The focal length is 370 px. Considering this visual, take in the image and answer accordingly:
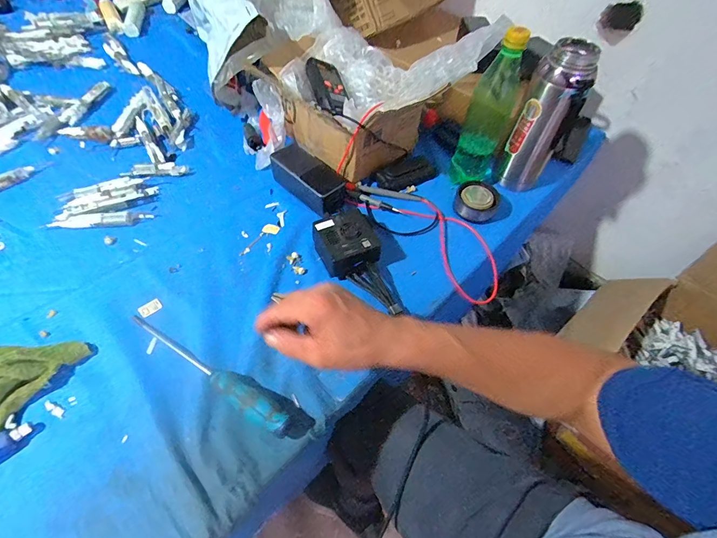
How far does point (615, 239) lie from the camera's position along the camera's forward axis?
2.915ft

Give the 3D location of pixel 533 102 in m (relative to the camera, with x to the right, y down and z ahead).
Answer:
(0.251, -0.239, 0.525)

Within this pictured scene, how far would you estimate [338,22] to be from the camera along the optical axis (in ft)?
2.193

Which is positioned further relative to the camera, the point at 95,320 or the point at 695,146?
the point at 695,146

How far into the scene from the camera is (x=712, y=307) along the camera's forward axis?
0.765m

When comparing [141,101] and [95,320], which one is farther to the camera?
[141,101]

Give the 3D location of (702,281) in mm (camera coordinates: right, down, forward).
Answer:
(712, 25, 759)

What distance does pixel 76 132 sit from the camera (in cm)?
64.9

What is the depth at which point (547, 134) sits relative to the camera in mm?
556

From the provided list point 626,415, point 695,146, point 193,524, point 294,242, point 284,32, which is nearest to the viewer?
point 626,415

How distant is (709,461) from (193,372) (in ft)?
1.572

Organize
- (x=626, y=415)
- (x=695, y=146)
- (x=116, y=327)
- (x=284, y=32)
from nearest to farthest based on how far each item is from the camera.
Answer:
(x=626, y=415)
(x=116, y=327)
(x=284, y=32)
(x=695, y=146)

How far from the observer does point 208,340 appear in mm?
451

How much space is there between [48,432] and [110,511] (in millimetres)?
112

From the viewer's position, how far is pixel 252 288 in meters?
0.503

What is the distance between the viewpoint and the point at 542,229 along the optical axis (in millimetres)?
895

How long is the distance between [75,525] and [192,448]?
0.374 feet

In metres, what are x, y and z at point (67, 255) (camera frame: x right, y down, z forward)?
(-0.408, -0.019, 0.514)

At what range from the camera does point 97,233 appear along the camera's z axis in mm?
530

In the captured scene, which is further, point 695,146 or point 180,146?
point 695,146

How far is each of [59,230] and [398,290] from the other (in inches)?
19.52

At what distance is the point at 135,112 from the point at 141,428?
22.68 inches

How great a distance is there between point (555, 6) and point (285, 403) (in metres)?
0.917
